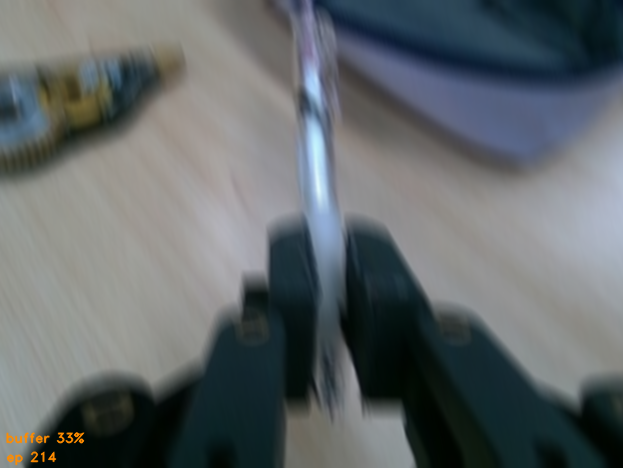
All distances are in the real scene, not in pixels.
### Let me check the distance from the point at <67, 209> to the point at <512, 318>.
Approximately 0.171 m

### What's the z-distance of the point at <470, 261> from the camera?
Approximately 0.159 m

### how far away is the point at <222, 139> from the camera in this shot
Approximately 0.185 m

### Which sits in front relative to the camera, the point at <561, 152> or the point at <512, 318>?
The point at <512, 318>

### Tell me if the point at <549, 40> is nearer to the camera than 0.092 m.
No

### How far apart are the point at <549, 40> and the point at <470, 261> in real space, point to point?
Approximately 0.137 m

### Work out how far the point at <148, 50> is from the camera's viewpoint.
Approximately 0.216 m

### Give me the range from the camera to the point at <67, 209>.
Approximately 0.163 m

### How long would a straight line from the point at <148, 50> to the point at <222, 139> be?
Approximately 0.077 m

